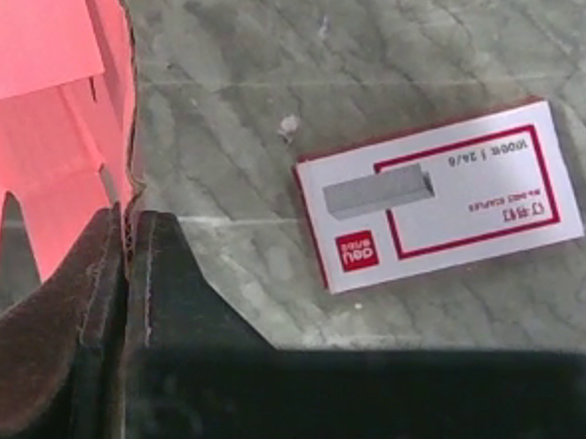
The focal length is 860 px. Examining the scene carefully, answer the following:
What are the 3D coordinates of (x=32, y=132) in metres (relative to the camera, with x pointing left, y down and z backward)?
(0.060, -0.020, -0.191)

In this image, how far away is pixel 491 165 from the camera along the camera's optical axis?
23.7 cm

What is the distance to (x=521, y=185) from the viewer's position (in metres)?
0.237

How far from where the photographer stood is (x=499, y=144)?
0.236 meters

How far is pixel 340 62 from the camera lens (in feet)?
0.819

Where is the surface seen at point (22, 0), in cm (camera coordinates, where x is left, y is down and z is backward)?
(3.9, -3.2, -11.9)

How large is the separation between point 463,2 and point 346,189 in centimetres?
6.3

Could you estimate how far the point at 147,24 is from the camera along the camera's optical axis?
251mm

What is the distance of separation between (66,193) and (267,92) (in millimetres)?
84

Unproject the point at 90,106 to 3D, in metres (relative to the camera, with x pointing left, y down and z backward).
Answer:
(0.045, -0.025, -0.184)

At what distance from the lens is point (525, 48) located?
24.7 cm

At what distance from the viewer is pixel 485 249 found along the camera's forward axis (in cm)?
23.9

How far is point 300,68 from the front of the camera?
250mm

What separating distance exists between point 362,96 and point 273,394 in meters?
0.221

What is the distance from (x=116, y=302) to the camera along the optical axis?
100 millimetres
